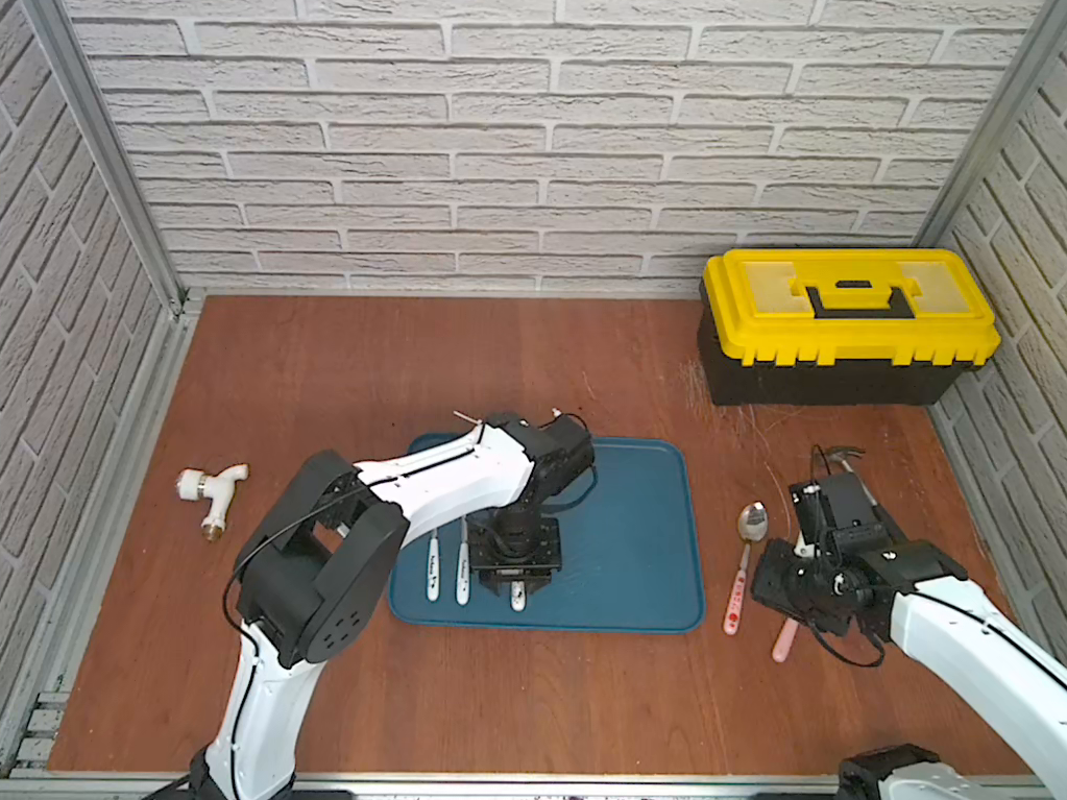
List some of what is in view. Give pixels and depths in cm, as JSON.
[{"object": "white pipe fitting", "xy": [192, 483], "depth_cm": 97.3}, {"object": "yellow black toolbox", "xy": [782, 325], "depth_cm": 97.2}]
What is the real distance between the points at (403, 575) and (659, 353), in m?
0.519
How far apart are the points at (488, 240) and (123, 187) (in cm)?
53.2
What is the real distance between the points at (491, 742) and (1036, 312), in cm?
83.9
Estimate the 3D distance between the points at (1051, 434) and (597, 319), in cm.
61.2
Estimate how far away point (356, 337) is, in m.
1.180
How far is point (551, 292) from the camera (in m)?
1.260
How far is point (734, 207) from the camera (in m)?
1.138
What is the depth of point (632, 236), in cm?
118.1
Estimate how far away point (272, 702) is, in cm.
57.3
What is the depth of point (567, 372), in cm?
114.0
